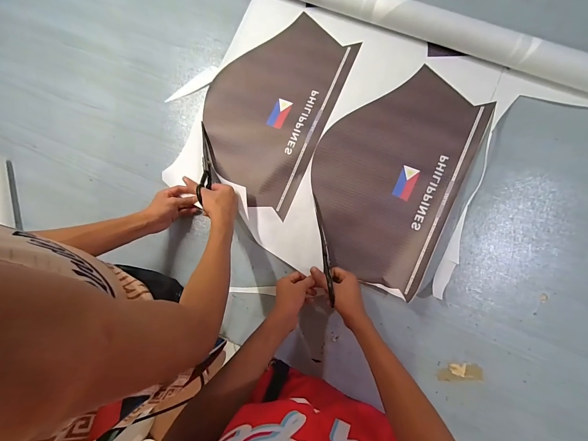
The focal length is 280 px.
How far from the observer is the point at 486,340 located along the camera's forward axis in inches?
23.19

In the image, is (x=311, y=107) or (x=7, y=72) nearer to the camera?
(x=311, y=107)

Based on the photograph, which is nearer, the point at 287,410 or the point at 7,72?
the point at 287,410

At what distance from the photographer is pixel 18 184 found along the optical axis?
739 mm

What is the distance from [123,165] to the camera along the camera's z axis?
2.327ft

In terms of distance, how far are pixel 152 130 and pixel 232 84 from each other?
0.234 metres

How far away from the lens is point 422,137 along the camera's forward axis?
63.8 cm

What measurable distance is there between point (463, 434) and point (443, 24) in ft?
2.840

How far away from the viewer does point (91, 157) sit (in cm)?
72.0

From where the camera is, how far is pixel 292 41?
0.710 metres

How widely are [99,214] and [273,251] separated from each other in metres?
0.443

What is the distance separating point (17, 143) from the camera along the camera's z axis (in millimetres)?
753

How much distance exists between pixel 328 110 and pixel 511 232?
1.583 ft

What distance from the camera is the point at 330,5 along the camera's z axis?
0.677 m

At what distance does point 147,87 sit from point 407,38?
64.5 cm

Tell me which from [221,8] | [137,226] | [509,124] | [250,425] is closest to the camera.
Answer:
[250,425]

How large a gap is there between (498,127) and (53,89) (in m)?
1.091

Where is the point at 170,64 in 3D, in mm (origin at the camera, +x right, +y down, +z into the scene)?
(-313, -396, 715)

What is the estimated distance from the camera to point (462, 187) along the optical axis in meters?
0.614

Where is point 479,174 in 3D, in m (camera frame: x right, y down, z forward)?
(0.404, -0.100, 0.615)

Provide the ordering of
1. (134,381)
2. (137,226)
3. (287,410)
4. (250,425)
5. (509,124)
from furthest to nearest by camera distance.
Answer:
(509,124)
(137,226)
(287,410)
(250,425)
(134,381)

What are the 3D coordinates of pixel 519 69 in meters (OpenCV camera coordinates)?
(0.492, -0.330, 0.617)

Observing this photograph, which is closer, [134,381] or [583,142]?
[134,381]
